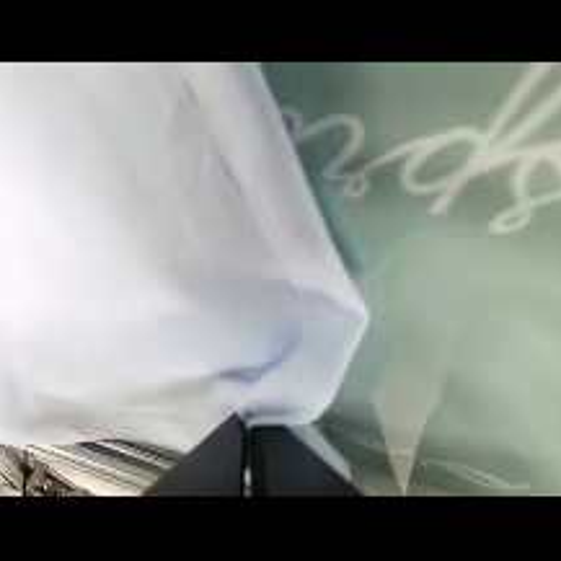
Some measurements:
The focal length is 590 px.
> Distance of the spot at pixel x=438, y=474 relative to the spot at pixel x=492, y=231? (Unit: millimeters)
116 millimeters
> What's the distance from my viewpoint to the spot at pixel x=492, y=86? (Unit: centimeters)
10.1 centimeters
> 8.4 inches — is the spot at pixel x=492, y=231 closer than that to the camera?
yes
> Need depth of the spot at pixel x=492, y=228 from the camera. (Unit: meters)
0.121 meters
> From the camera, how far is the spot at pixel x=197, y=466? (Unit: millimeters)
142 millimeters
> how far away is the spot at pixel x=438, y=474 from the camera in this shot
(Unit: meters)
0.207 meters
